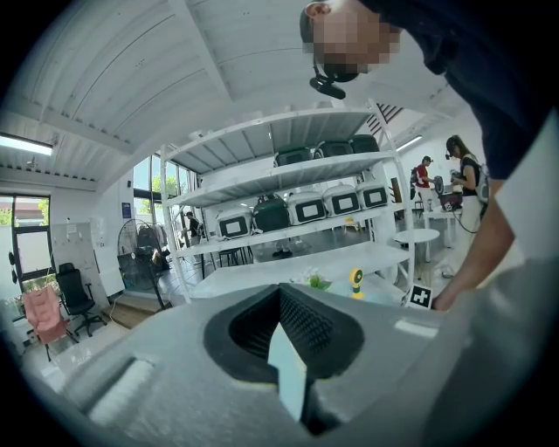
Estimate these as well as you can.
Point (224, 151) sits 1.1m from the camera.
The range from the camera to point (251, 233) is 1.0m.
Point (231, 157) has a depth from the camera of 1.3m.
